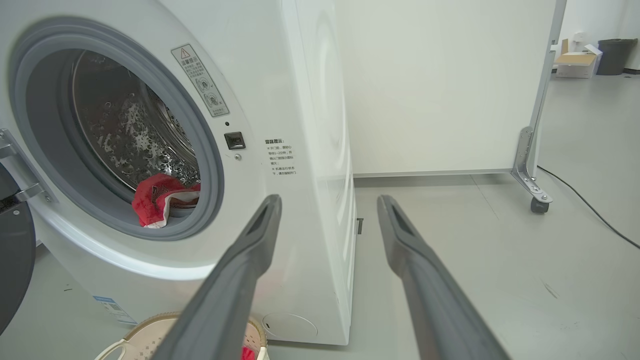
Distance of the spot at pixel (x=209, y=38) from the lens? Around 20.8 centimetres
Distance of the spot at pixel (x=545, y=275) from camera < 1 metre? Yes
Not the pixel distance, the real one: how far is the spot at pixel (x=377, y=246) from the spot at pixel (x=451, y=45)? Around 57.6 centimetres
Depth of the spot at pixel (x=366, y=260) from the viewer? Around 63.7 centimetres
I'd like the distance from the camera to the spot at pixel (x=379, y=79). Around 72.3 centimetres
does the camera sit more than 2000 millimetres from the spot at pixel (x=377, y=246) No
